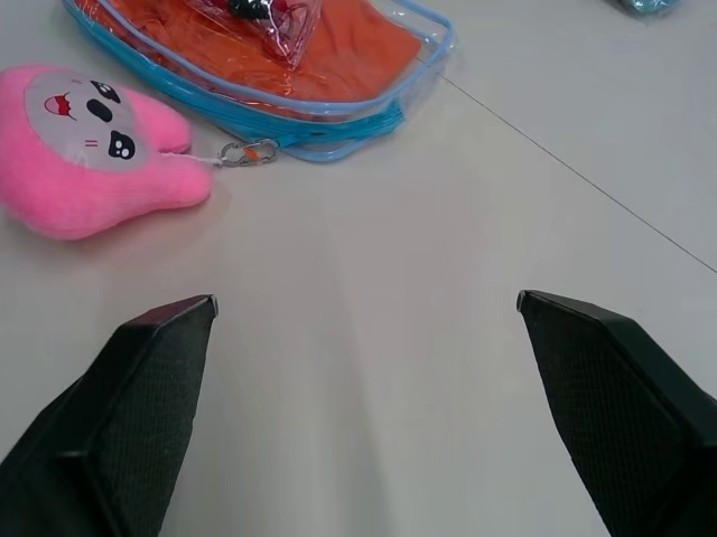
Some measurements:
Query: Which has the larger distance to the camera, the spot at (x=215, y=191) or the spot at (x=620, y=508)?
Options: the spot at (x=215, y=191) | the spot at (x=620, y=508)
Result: the spot at (x=215, y=191)
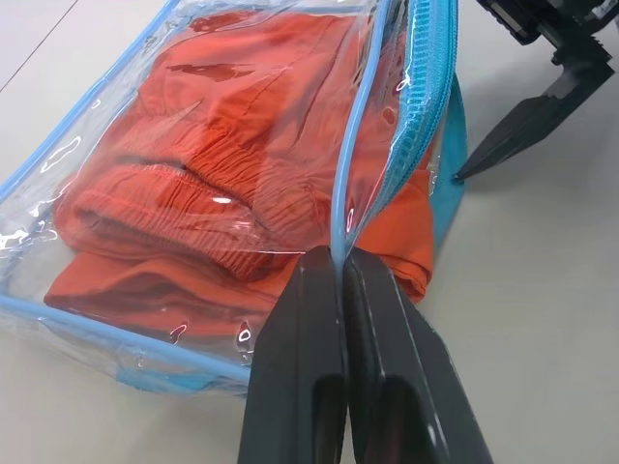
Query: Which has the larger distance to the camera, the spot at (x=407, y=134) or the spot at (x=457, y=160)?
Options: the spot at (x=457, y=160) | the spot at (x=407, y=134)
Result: the spot at (x=457, y=160)
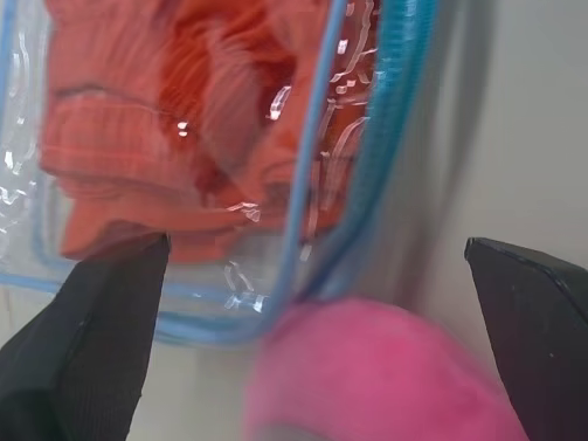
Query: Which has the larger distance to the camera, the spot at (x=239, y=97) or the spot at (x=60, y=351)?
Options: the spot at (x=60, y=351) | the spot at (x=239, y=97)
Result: the spot at (x=239, y=97)
